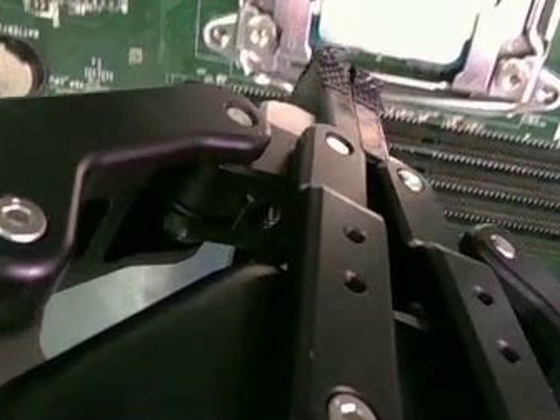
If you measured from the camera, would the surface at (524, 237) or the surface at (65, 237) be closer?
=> the surface at (65, 237)
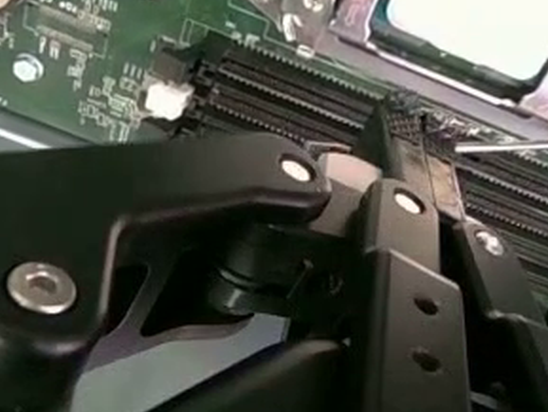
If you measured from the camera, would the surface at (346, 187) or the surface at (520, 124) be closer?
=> the surface at (346, 187)
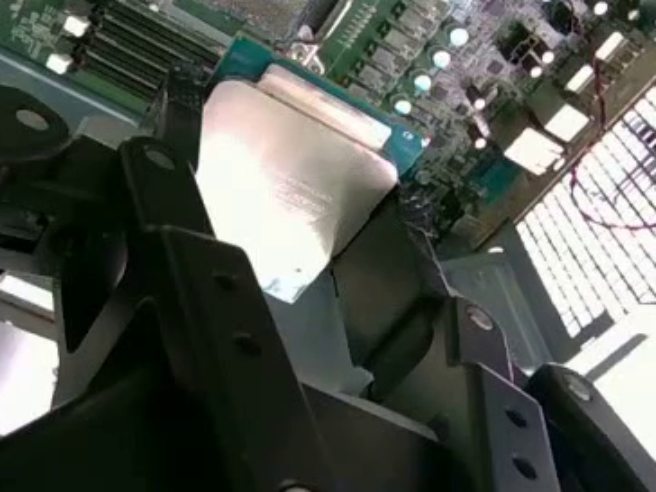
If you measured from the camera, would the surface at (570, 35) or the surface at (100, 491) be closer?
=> the surface at (100, 491)
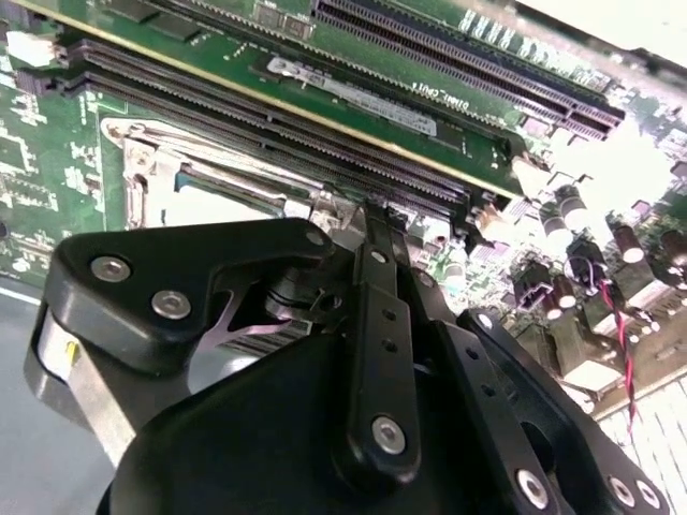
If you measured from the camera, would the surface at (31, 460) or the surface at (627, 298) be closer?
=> the surface at (627, 298)
